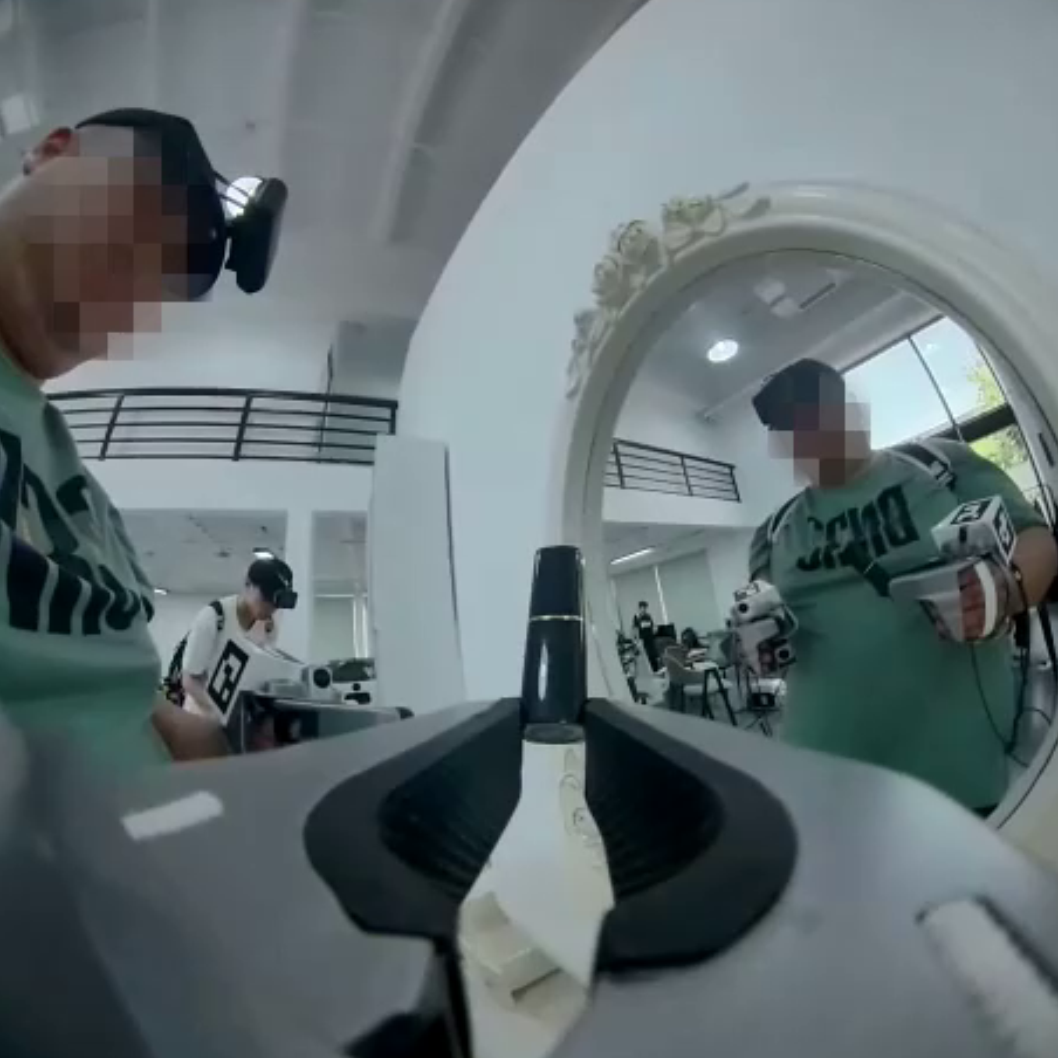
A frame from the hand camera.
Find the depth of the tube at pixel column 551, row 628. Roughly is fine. roughly 12 cm
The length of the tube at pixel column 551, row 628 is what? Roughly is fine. roughly 7 cm
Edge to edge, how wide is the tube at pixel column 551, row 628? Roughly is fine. roughly 2 cm
